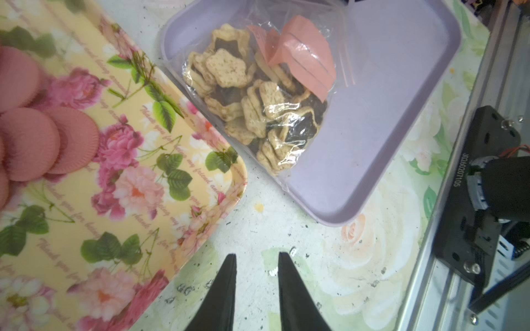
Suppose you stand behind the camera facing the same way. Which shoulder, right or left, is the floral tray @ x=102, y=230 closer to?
left
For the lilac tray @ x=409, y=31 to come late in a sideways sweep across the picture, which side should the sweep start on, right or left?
left
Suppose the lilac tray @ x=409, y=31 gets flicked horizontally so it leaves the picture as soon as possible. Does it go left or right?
right
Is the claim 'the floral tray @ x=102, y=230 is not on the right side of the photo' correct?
yes
